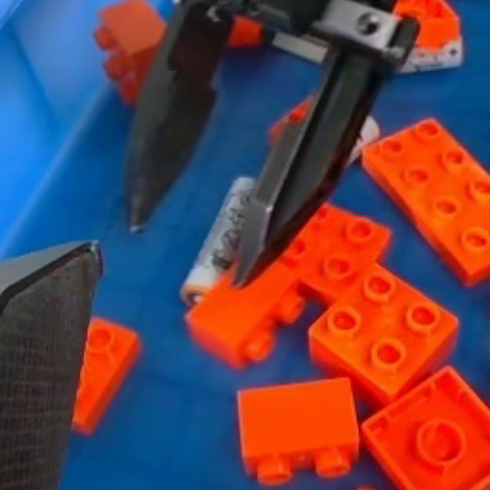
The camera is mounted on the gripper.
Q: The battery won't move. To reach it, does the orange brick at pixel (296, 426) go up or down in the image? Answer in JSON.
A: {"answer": "up"}
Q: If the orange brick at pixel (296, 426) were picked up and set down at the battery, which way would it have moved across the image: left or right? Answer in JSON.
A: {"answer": "left"}
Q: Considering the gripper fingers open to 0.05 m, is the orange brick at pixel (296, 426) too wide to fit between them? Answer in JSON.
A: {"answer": false}
